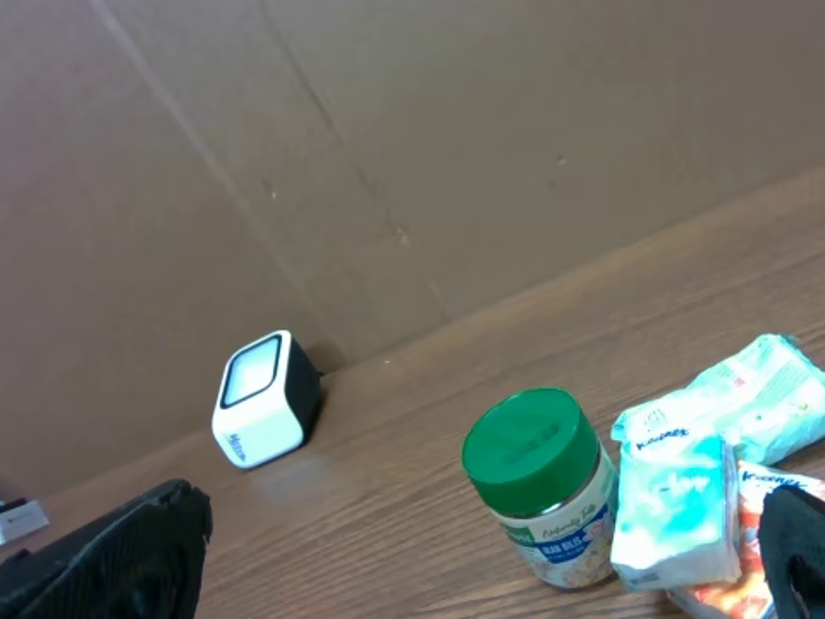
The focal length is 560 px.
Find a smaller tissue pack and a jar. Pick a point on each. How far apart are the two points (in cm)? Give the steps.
Smaller tissue pack: at (765, 396), depth ≈ 29.8 cm
Jar: at (537, 461), depth ≈ 25.4 cm
Offset across the image ≈ 12.8 cm
Depth offset = 29.8 - 25.4 = 4.4 cm
Total distance = √(offset across the image² + depth offset²) = √(12.8² + 4.4²) = 13.5 cm
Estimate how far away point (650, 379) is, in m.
0.401
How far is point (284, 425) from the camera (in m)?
0.560
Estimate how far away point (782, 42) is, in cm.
51.7
